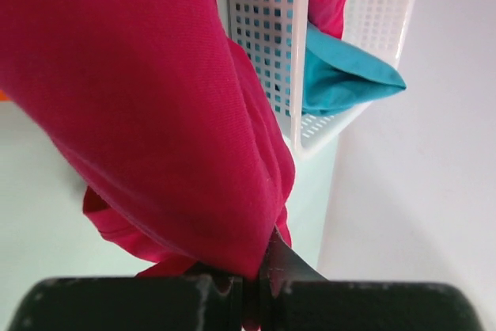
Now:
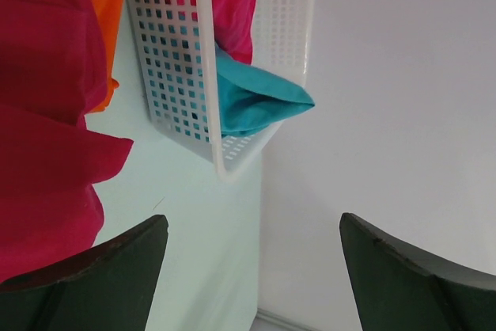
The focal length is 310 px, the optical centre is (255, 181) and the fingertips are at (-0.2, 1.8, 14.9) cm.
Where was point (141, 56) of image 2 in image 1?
[232, 26]
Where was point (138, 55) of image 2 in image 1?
[230, 24]
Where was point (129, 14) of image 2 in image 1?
out of view
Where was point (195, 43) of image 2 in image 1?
[288, 11]
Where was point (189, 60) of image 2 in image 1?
[279, 29]
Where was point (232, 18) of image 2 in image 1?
out of view
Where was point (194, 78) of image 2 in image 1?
[282, 48]
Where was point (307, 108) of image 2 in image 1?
[397, 90]
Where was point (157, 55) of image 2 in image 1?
[248, 24]
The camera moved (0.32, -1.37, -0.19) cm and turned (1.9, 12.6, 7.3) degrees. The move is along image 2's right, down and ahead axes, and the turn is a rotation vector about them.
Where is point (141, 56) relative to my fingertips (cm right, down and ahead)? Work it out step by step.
Same point in image 1: (232, 26)
Lens distortion: small
With the camera's turn undone = (232, 26) rotated by (-1.9, -12.6, -7.3) degrees = (142, 40)
Shift in y = 40 - 56 = -16 px
Pixels from centre = 40 - 181 = -141 px
Depth = (focal length * move down - pixels from centre * move ahead) / shift = (310 * (-1.37) - (-141) * (-0.19)) / (-16) = (-424.7 - 26.79) / (-16) = -451.49 / (-16) = 28.2 cm
Right of the camera: about -10.5 cm
Down from the camera: about -11.5 cm
From the fingertips = (right, down, depth) - fingertips = (-10.5, -11.5, 28.2) - (-0.2, 1.8, 14.9) = (-10.3, -13.3, 13.3) cm
Between the fingers? no
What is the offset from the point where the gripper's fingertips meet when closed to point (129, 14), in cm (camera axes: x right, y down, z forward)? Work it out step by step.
Same point in image 1: out of view, so can't triangulate
Estimated depth: about 27.7 cm
Right of the camera: about -11.5 cm
Down from the camera: about -15.1 cm
From the fingertips = (right, down, depth) - fingertips = (-11.5, -15.1, 27.7) - (-0.2, 1.8, 14.9) = (-11.3, -16.9, 12.8) cm
Between the fingers? no
